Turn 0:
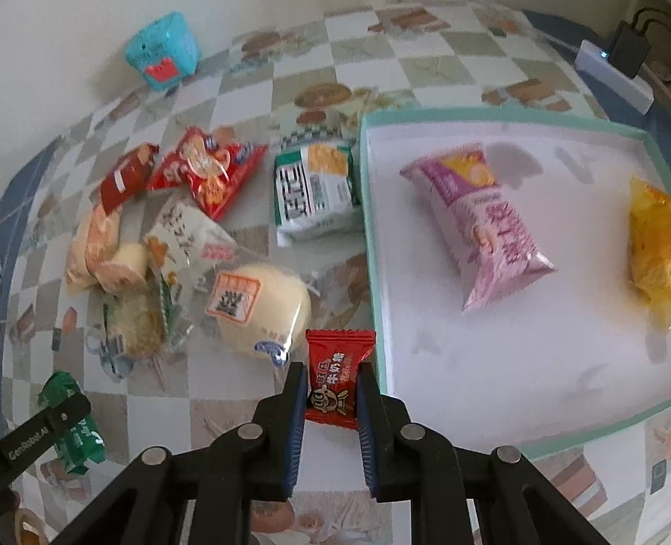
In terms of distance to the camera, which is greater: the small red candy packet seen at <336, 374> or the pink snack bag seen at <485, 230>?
The pink snack bag
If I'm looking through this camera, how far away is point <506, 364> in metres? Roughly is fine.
0.17 m
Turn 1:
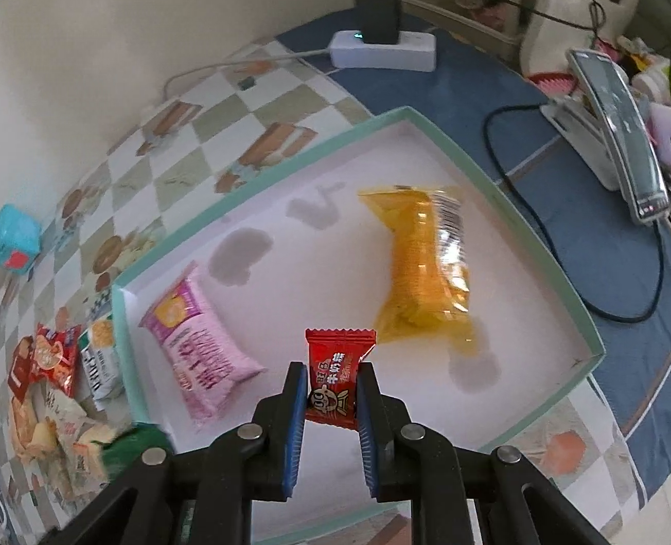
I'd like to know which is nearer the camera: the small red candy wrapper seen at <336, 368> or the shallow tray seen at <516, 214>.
The small red candy wrapper
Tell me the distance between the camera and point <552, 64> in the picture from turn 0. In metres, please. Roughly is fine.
0.25 m
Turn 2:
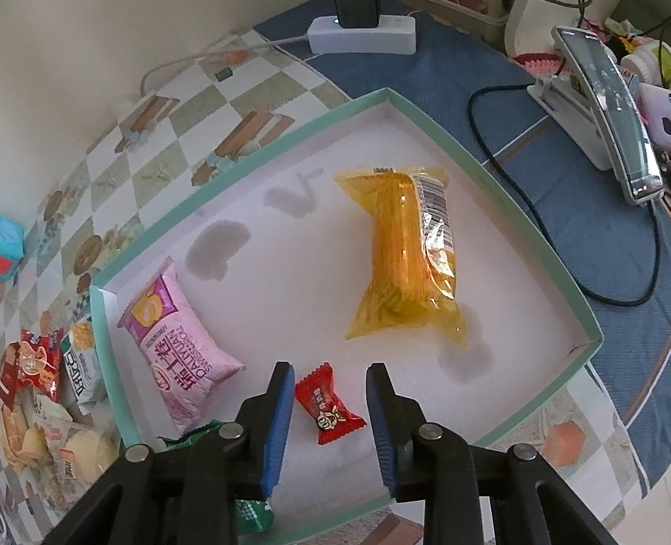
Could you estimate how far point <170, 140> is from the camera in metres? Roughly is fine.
0.29 m
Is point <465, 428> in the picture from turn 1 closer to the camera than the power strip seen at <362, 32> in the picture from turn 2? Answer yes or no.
Yes
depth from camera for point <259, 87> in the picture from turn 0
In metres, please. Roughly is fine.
0.29 m
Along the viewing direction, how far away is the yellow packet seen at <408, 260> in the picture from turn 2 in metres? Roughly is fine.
0.15 m
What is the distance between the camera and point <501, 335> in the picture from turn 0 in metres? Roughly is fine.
0.17 m
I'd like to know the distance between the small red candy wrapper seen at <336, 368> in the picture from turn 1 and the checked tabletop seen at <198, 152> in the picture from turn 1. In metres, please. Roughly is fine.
0.29 m
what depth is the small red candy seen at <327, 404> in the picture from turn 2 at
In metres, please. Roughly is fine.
0.16 m
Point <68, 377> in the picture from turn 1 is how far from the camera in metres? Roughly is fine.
0.22 m
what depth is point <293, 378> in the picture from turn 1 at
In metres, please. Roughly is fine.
0.10 m
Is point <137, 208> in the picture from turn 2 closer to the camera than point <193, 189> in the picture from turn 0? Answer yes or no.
No
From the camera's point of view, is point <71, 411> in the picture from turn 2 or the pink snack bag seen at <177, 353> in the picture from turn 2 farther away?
Point <71, 411> in the picture from turn 2
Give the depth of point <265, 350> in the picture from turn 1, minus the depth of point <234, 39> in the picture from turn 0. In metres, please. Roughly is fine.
-0.14 m
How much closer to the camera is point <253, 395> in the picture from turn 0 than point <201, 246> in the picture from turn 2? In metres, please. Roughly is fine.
0.04 m
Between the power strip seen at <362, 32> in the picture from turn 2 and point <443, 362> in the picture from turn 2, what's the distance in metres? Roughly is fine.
0.32 m
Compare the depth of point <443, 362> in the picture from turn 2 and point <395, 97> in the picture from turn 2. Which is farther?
Point <395, 97> in the picture from turn 2
